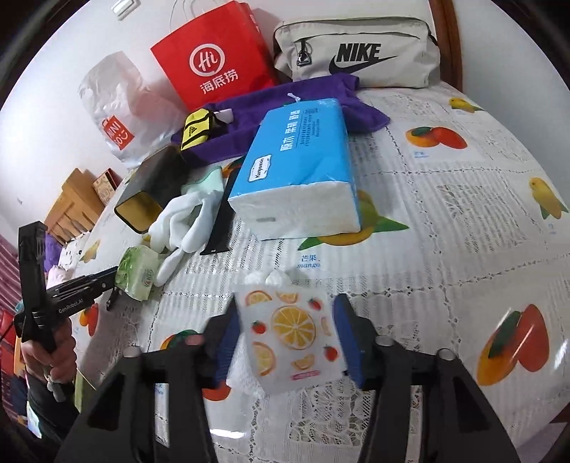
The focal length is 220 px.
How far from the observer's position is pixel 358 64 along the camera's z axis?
30.2cm

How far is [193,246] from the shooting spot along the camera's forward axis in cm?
19.4

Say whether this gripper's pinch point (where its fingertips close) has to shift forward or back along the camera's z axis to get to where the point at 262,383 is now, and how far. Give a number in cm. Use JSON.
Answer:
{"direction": "back", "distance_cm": 4.3}

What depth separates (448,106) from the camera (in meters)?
0.24

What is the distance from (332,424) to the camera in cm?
9.4

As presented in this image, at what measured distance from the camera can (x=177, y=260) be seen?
0.20 m

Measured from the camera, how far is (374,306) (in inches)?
5.15

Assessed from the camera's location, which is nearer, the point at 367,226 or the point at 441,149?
the point at 367,226

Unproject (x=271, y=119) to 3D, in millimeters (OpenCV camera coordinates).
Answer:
(-19, -131, 208)

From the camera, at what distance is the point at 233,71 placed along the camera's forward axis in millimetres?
366

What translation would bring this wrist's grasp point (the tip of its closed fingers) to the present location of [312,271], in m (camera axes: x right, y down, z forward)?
(0.016, -0.015, 0.030)

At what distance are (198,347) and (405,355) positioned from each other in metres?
0.07

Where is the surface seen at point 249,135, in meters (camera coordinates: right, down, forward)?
(-0.055, -0.146, 0.271)

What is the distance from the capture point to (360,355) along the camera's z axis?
0.07 metres

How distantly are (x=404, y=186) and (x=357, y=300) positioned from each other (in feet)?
0.38

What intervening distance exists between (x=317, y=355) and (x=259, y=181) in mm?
117

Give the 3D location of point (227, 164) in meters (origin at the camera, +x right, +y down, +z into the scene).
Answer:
(-0.090, -0.113, 0.297)

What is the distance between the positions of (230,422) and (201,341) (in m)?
0.10

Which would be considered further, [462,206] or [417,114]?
[417,114]

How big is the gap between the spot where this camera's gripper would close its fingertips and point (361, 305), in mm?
46

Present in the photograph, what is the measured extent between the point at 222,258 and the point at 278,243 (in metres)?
0.06

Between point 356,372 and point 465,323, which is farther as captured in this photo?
point 465,323

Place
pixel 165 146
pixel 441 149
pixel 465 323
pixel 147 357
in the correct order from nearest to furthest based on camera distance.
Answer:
pixel 147 357, pixel 465 323, pixel 441 149, pixel 165 146

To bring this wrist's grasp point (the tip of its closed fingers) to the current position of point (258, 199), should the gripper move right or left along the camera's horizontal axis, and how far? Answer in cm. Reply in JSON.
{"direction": "left", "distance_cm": 2.3}

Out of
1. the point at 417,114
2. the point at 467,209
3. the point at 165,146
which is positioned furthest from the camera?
the point at 165,146

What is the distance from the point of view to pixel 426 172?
0.589 feet

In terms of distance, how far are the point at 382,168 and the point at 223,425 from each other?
0.862ft
